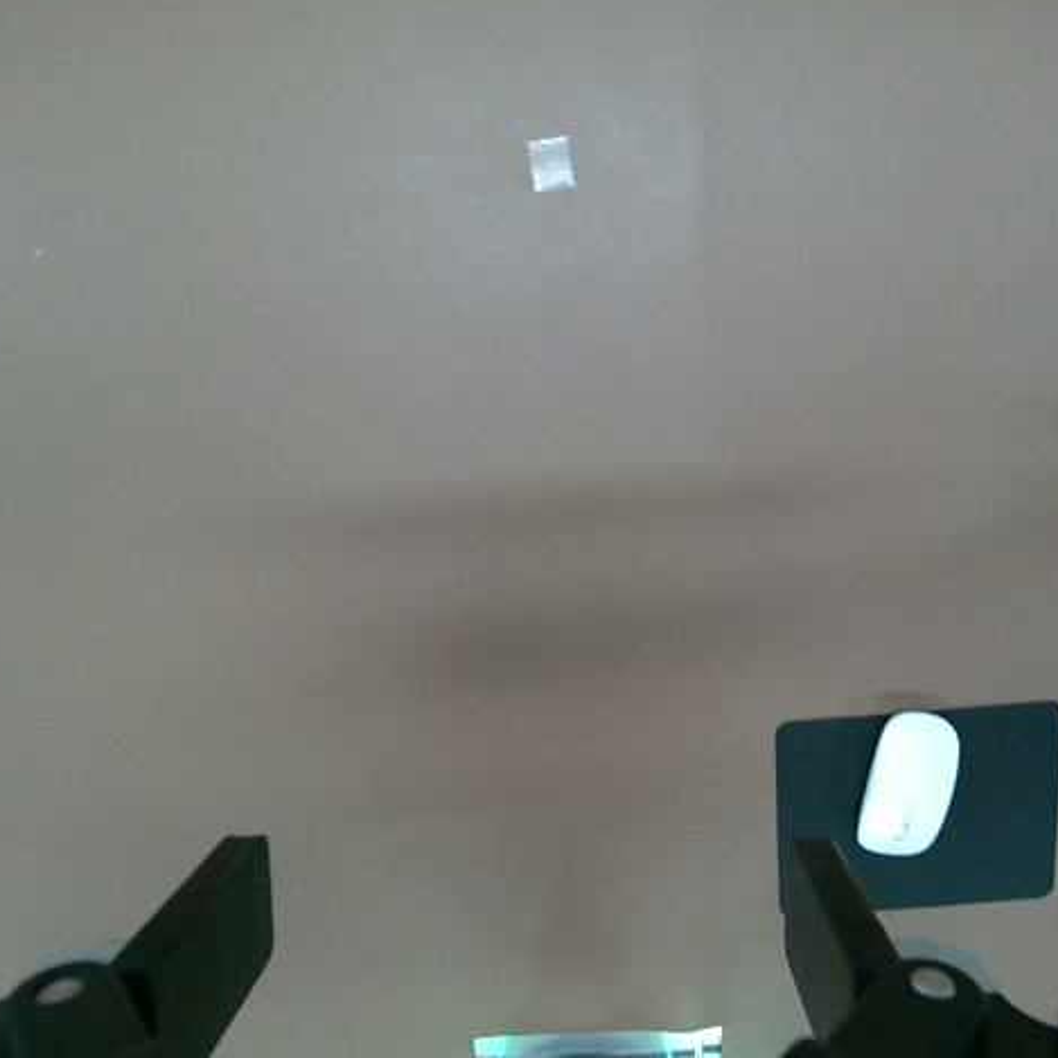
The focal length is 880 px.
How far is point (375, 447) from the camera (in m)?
0.57
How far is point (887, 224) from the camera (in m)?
0.54
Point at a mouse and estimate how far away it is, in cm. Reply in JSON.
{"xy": [917, 759], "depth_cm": 61.5}
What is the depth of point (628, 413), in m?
0.57
